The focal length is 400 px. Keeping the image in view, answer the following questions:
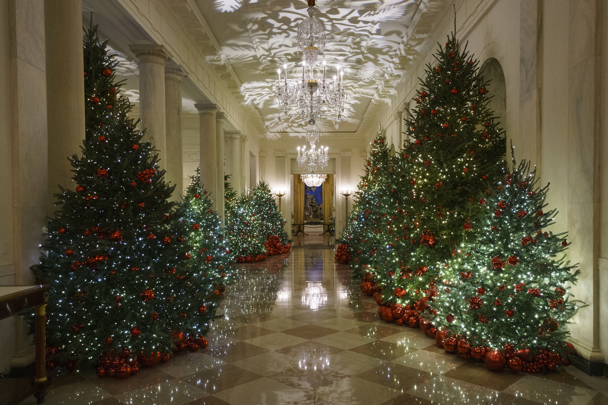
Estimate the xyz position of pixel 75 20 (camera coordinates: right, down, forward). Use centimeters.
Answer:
(-242, -193, 425)

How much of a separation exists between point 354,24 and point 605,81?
550cm

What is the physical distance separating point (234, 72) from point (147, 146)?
7.40 meters

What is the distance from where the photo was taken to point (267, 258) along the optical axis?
511 inches

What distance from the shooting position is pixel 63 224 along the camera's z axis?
3.86m

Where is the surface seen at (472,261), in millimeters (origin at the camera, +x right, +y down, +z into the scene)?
(1768, 624, 4211)

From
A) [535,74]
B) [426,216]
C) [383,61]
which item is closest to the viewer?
[535,74]

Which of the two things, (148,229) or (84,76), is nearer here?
(148,229)

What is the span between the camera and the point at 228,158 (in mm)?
14844

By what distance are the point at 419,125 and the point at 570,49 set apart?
2.02 m

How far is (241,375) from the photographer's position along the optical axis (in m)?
3.79

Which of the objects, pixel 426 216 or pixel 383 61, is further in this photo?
pixel 383 61

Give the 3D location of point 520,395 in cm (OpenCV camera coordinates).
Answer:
(182, 161, 336)

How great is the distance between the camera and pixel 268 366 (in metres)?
4.02

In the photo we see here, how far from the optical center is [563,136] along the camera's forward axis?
418 cm

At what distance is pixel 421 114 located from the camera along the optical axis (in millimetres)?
5668

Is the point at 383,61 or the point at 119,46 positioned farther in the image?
the point at 383,61

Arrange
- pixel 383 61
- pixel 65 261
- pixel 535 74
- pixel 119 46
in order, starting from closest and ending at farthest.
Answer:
pixel 65 261 → pixel 535 74 → pixel 119 46 → pixel 383 61

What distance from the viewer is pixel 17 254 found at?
367 centimetres

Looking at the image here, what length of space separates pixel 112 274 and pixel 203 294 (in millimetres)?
1046

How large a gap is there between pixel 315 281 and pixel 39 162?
19.8 feet

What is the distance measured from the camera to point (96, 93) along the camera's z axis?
16.1ft

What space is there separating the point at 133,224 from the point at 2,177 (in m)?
1.15
